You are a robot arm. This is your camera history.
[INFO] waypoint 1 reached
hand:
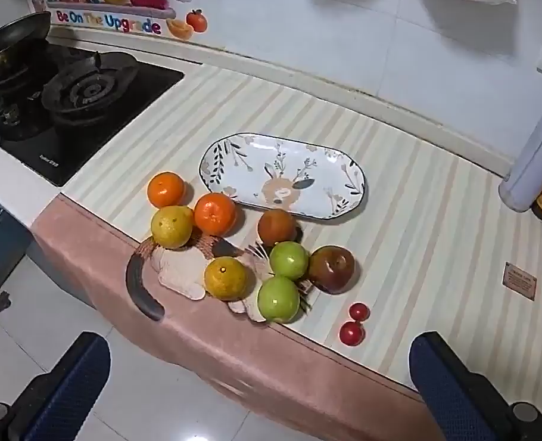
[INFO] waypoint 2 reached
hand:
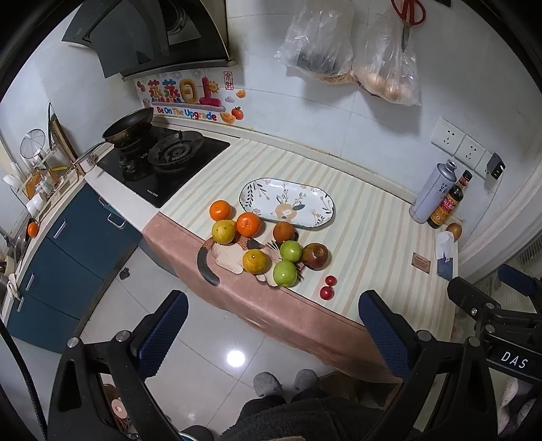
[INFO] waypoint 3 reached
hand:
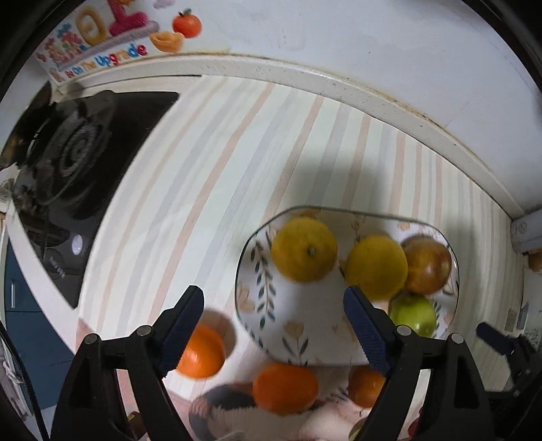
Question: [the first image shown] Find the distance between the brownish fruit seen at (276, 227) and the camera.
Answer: 52.1 centimetres

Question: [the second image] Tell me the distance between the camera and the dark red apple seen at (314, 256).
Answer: 47.7 centimetres

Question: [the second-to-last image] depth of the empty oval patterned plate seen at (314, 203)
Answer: 62.2 centimetres

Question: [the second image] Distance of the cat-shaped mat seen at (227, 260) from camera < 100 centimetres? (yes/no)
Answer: yes

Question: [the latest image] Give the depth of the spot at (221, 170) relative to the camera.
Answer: 24.6 centimetres

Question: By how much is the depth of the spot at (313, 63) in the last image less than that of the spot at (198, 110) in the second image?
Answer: 60.5 centimetres

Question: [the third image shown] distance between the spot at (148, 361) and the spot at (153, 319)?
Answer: 19.3 centimetres

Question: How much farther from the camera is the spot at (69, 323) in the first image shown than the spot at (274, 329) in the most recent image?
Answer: 104.6 centimetres

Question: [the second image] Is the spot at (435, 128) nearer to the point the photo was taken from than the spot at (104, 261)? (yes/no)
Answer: yes

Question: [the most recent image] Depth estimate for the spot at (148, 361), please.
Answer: 5.2 centimetres

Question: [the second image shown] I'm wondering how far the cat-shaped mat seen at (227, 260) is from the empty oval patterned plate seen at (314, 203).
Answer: 30.6 centimetres

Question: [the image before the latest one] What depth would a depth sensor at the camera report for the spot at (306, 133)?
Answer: 68.7 centimetres

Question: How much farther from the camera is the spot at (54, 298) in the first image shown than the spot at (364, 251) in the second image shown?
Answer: 75.7 centimetres

